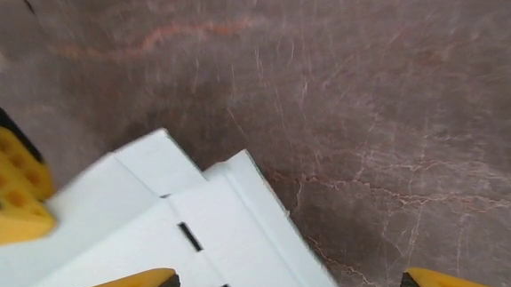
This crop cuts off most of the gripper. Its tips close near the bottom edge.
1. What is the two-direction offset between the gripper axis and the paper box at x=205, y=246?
left 4.8 cm / down 6.4 cm
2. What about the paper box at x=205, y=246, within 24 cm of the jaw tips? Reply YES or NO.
YES
